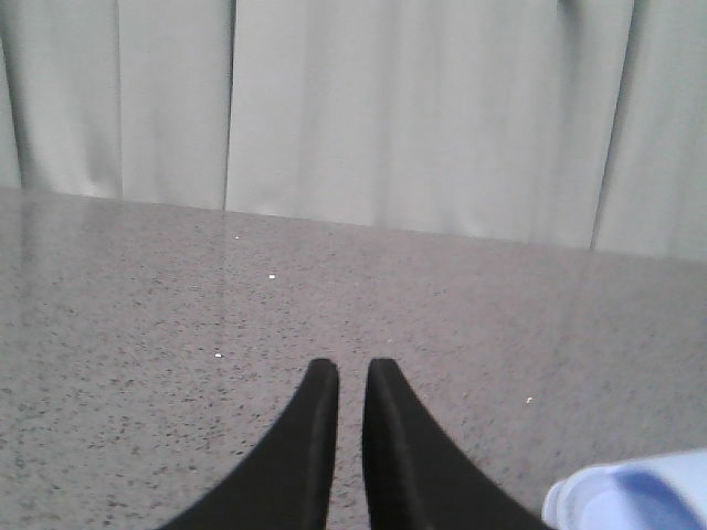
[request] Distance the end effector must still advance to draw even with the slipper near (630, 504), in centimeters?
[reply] 8cm
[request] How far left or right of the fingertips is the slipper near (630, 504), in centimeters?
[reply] 12cm to the right
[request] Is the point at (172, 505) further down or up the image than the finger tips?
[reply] down
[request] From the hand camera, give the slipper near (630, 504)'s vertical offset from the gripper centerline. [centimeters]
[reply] 11cm down
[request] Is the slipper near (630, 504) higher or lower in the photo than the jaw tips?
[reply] lower
